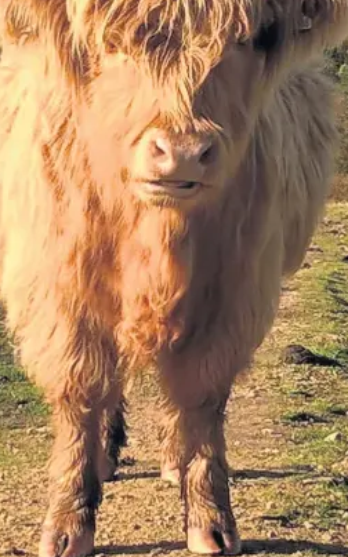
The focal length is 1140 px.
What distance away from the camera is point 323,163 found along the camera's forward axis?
498 centimetres

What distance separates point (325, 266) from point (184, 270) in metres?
6.21

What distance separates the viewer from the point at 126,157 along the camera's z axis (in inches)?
119

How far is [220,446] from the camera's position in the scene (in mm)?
3644

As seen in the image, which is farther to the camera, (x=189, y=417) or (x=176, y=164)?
(x=189, y=417)

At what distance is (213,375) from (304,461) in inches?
41.8

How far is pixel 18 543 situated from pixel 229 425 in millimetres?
1486

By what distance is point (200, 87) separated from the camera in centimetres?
291

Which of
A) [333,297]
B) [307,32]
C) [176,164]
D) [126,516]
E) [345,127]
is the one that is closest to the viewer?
[176,164]

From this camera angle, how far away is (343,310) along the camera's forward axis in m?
7.47

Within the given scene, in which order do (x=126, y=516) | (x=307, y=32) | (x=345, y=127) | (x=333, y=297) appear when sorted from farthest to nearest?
(x=333, y=297) → (x=345, y=127) → (x=126, y=516) → (x=307, y=32)

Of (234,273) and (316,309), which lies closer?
(234,273)

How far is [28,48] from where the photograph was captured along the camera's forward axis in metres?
3.33

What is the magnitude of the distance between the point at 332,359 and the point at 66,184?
3.10 meters

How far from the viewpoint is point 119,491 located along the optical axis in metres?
4.13

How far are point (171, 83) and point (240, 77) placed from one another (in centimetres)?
27

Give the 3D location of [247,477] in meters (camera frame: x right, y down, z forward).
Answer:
(0.27, 0.73, 4.24)

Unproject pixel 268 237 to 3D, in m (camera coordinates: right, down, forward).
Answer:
(0.29, -0.13, 3.51)

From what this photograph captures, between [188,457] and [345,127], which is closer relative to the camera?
[188,457]

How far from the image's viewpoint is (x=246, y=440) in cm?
471

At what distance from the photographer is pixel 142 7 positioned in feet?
9.64

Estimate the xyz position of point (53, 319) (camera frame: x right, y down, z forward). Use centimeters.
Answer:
(-36, 12, 346)

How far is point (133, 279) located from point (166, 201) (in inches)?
18.5
